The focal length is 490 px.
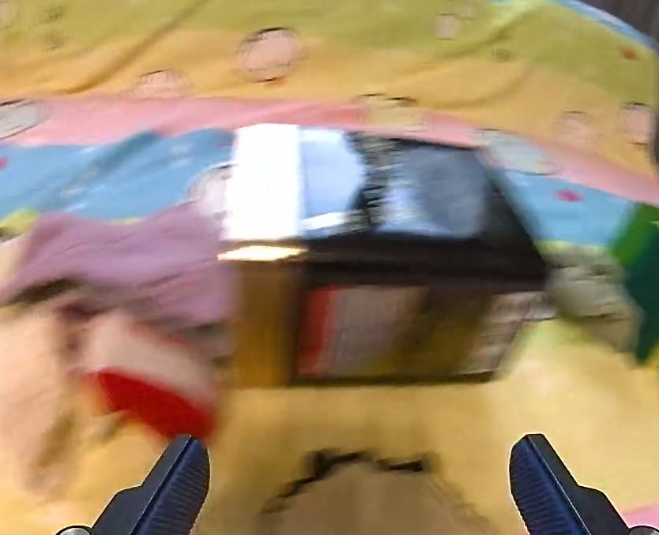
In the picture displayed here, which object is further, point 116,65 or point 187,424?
point 116,65

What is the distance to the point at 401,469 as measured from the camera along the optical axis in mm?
220

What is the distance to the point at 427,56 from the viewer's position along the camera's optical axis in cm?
57.1

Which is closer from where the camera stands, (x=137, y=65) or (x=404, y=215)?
(x=404, y=215)

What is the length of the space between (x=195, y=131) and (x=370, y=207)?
0.272 metres

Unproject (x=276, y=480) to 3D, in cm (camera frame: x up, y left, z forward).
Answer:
(-9.6, 2.5, 20.7)

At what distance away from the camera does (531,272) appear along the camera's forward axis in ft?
0.675

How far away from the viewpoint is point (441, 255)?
0.201 meters

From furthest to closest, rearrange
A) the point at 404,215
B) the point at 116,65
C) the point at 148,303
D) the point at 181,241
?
the point at 116,65 → the point at 181,241 → the point at 404,215 → the point at 148,303

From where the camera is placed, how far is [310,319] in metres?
0.208

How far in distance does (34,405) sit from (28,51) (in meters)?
0.494

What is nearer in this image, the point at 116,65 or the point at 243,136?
the point at 243,136

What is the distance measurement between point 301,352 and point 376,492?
0.246 ft

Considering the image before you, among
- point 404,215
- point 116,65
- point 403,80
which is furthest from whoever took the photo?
point 403,80

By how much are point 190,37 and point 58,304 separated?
1.443 ft

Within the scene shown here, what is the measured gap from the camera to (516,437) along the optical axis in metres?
0.243

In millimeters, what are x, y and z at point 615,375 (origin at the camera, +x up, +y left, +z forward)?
(-71, -196, 288)

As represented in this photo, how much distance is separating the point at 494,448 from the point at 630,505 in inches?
3.63

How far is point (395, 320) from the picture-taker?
21.3cm

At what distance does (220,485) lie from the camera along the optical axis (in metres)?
0.201

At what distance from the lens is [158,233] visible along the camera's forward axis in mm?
235

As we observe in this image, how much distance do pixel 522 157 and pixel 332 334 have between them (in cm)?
40.5

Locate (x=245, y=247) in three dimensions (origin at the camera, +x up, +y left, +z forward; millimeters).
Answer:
(8, 33, 189)
